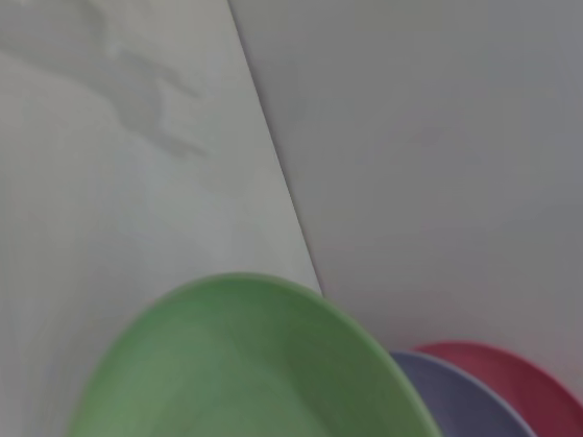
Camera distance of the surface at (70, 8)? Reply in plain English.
Close to 45.6 cm.

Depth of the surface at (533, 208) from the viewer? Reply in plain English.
46.2 cm from the camera.

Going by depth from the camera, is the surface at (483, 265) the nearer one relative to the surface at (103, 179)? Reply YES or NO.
NO.

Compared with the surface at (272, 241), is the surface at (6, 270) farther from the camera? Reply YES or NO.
NO.

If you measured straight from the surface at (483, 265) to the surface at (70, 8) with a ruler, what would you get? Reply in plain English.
Estimated: 35.9 cm.

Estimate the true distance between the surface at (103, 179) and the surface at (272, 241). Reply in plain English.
Approximately 16.9 cm.

